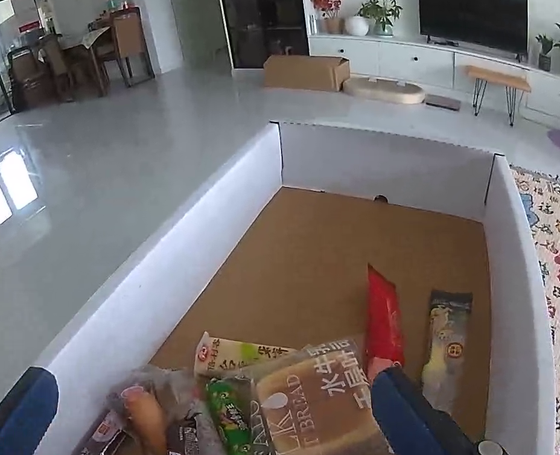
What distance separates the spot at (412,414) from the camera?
0.08 m
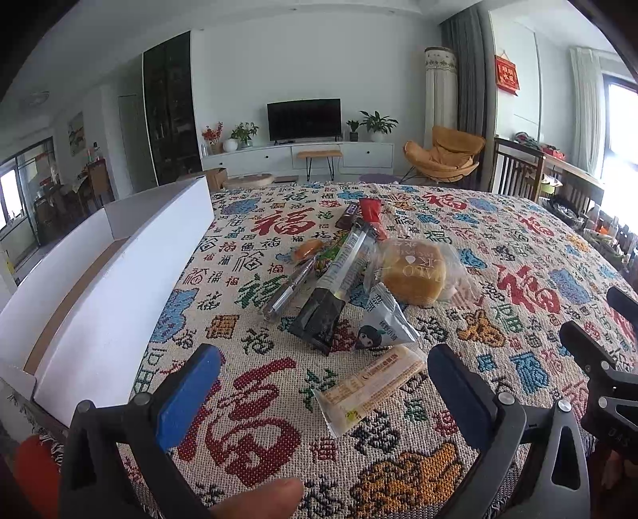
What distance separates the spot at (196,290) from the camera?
0.30 m
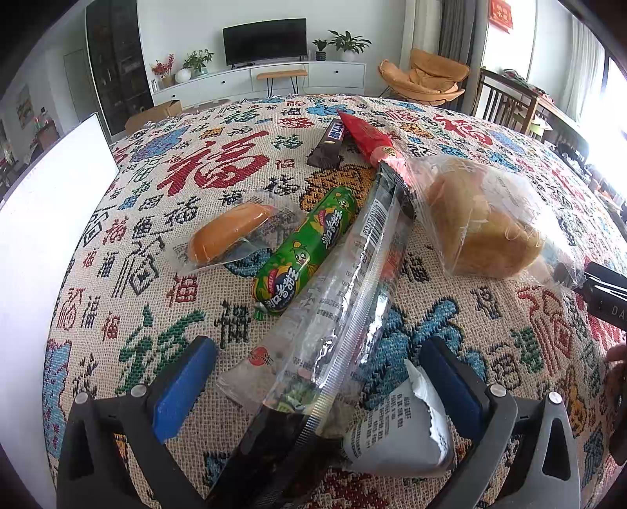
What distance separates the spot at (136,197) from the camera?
0.19 m
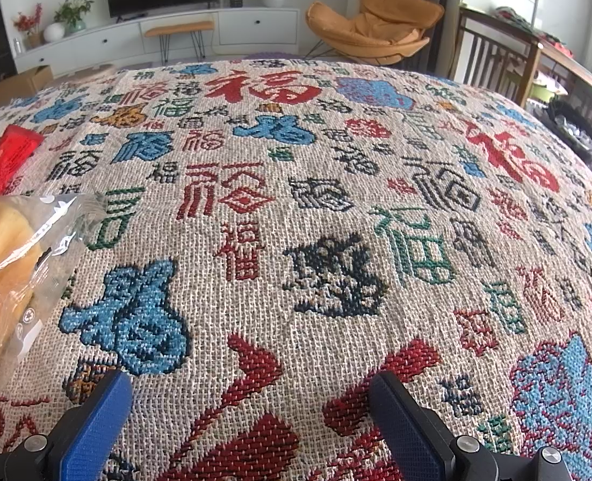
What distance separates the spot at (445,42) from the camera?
1.82 m
